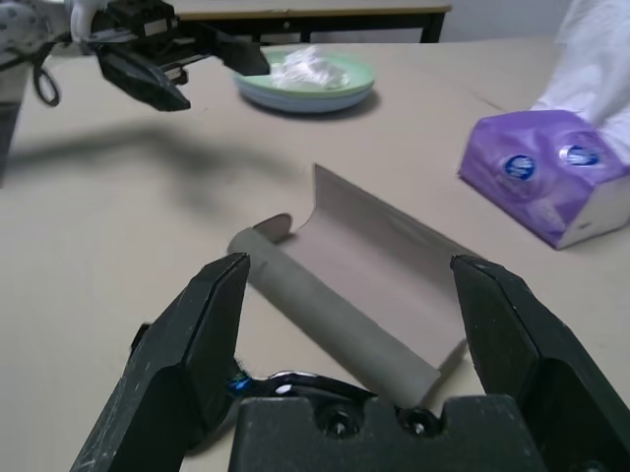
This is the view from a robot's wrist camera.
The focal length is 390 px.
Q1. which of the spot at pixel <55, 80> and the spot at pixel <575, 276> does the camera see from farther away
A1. The spot at pixel <55, 80>.

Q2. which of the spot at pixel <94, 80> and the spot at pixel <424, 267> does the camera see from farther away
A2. The spot at pixel <94, 80>.

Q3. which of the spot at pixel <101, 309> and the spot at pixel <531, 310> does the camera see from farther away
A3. The spot at pixel <101, 309>.

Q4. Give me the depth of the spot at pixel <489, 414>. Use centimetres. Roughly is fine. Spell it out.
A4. Six centimetres.

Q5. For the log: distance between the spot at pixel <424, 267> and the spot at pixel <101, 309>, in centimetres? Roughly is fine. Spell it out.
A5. Twenty-one centimetres.

